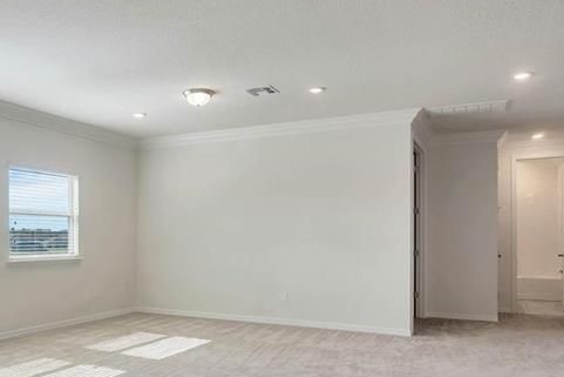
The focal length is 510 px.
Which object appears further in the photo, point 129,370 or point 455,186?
point 455,186

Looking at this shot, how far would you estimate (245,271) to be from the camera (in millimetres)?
7046

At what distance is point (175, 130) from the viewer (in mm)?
7231

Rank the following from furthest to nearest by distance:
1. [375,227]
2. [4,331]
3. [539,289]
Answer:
[539,289] > [375,227] > [4,331]

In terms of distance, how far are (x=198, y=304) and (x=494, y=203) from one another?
14.5 feet

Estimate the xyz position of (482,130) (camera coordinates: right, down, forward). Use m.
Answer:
(2.68, -0.74, 7.85)

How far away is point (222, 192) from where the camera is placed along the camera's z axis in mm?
7275

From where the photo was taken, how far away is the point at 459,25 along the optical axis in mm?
3952

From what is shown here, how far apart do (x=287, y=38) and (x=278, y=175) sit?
3179mm

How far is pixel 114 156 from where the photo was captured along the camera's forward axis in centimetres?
728

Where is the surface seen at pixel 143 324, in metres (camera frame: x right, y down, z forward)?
(-1.87, 1.83, 6.43)

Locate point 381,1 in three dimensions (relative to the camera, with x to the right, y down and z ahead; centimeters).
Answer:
(58, -114, 349)

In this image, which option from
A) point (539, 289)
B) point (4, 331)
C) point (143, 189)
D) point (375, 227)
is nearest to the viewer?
point (4, 331)

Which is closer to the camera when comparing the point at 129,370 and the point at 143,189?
the point at 129,370

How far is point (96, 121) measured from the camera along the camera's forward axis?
6464mm

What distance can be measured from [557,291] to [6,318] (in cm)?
898

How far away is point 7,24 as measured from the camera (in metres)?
3.41

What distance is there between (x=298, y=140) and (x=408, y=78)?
208 centimetres

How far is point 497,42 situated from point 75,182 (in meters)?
4.98

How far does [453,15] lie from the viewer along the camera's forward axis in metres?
3.78

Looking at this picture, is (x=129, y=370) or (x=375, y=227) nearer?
(x=129, y=370)

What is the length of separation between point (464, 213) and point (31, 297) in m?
6.09

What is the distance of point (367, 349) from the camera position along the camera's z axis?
5.44 metres
